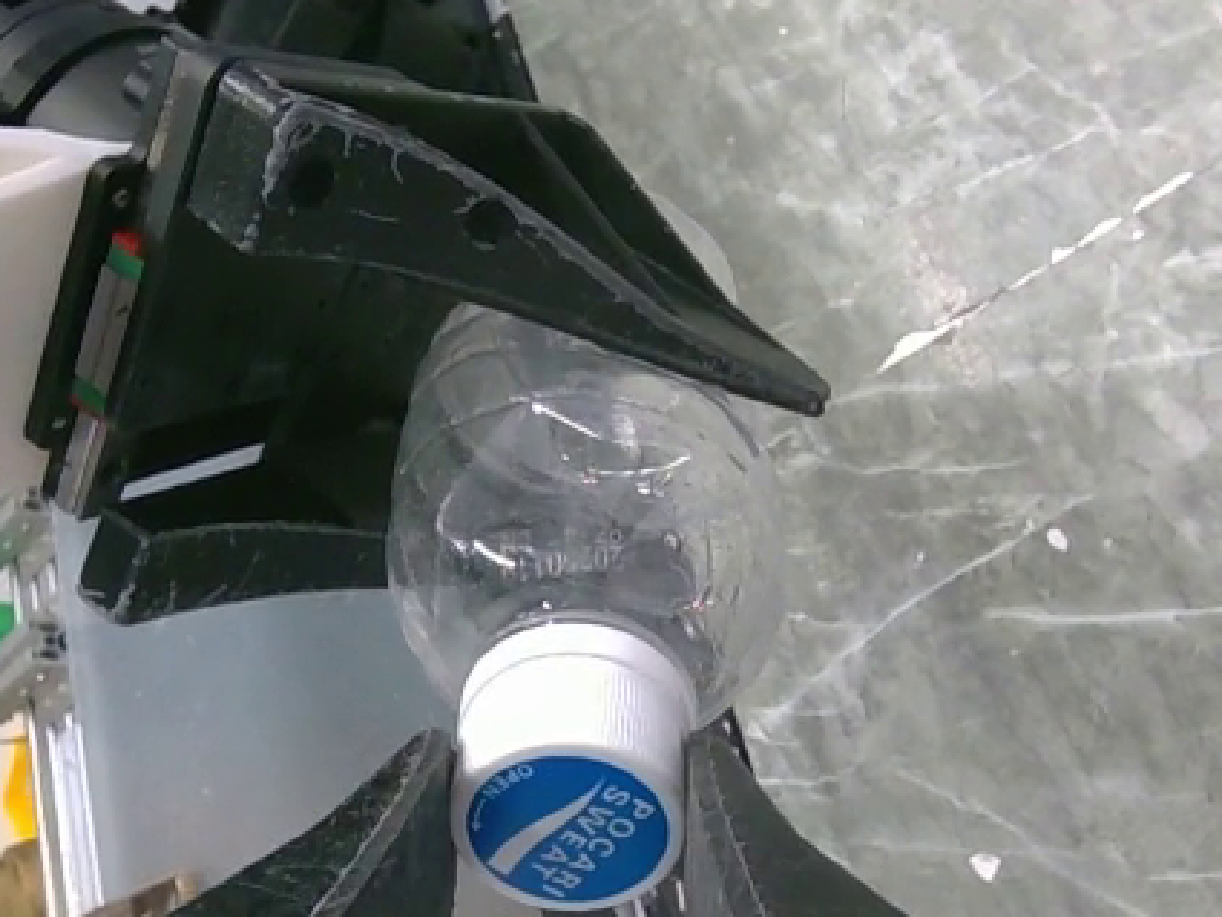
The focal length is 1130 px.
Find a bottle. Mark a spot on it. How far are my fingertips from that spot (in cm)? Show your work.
Where the fingertips would meet: at (570, 758), depth ~ 14.9 cm
Bottle: at (585, 507), depth ~ 16.7 cm
Forward = object depth - fingertip depth = 16.7 - 14.9 = 1.8 cm
Right of the fingertips ~ 0.2 cm
Down from the fingertips ~ -3.5 cm
Straight-line distance = sqrt(forward**2 + right**2 + down**2) = sqrt(1.8**2 + 0.2**2 + (-3.5)**2) = 3.9 cm
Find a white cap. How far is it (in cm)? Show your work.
Position in the image: (573, 725)
Opposite edges: (558, 909), (586, 623)
Size in pixels = sqrt((586 - 558)**2 + (909 - 623)**2) = 287 px
Actual size ~ 3.6 cm
Depth = focal length * actual size / size in pixels = 1130 * 3.6 / 287 = 14.2 cm
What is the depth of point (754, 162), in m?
0.443
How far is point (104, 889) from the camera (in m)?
0.727
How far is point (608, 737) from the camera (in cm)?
12.9
